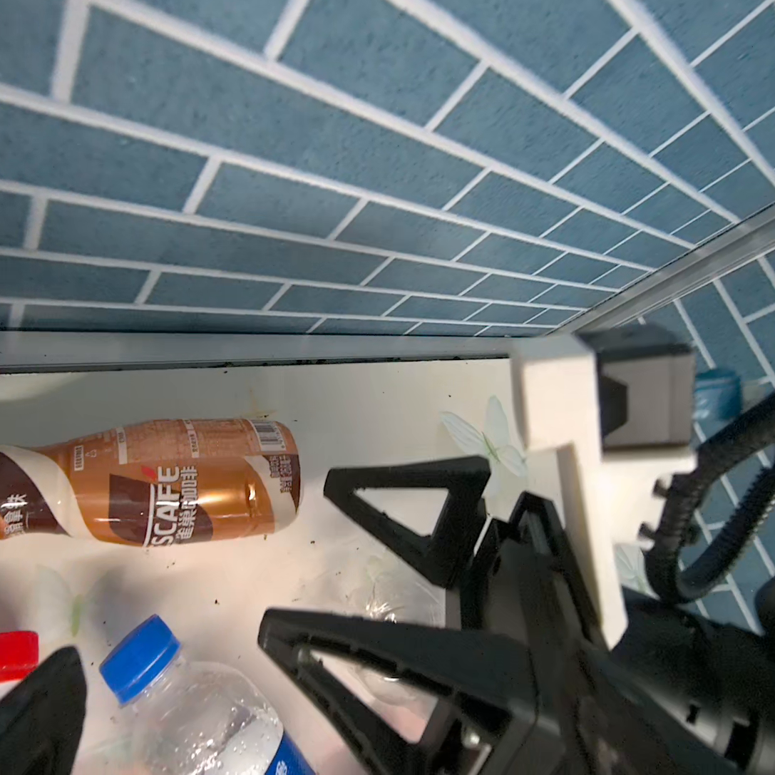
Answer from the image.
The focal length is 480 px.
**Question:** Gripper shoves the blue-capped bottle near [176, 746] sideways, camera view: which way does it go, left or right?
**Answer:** left

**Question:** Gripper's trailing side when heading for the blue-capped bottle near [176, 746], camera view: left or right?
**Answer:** right

